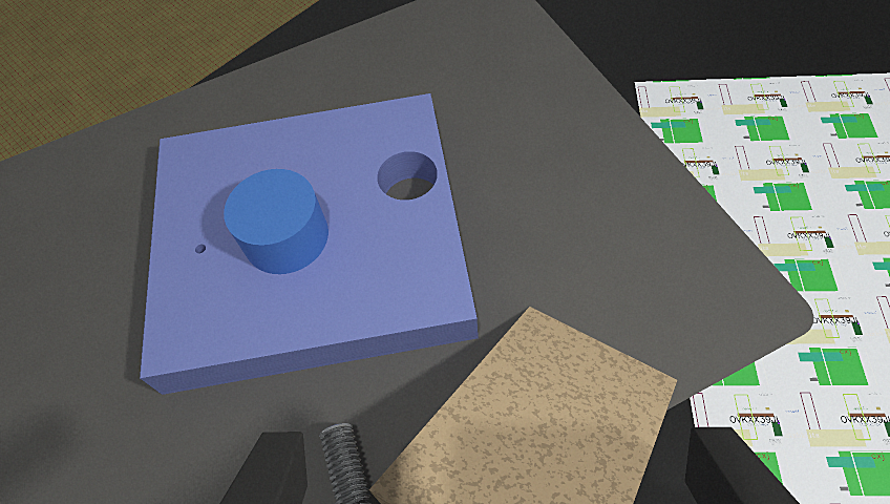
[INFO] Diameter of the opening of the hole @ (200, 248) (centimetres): 0.6 cm
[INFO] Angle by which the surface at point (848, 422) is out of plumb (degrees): 90 degrees
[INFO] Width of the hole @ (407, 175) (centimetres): 3.4 cm
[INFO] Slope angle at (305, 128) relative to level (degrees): 0 degrees
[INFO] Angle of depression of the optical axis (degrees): 59 degrees
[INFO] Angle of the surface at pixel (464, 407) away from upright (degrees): 57 degrees
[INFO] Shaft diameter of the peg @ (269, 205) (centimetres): 4.6 cm
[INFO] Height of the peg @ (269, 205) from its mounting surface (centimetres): 2.9 cm
